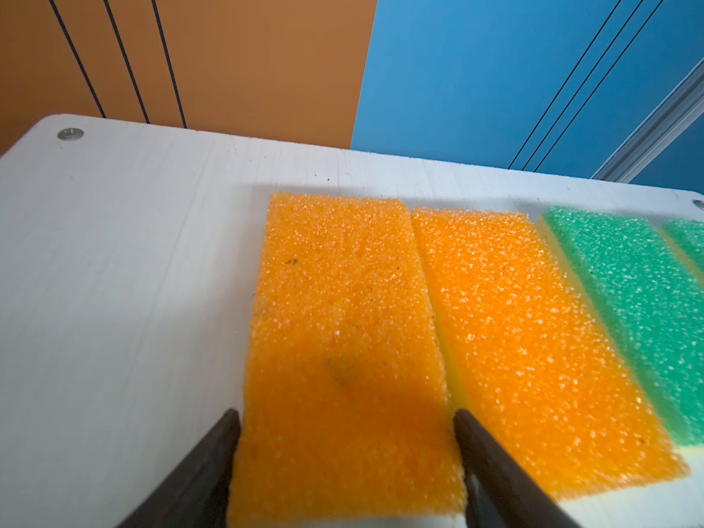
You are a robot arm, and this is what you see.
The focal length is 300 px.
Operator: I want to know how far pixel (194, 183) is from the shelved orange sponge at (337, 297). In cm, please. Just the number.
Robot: 11.1
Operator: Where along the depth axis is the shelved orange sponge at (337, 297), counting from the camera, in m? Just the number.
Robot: 0.110
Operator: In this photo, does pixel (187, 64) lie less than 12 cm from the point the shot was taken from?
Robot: nope
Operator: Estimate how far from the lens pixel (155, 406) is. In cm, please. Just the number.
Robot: 9.9
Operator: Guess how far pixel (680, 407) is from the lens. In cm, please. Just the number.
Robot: 11.2
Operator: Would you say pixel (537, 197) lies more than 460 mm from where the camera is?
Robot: nope
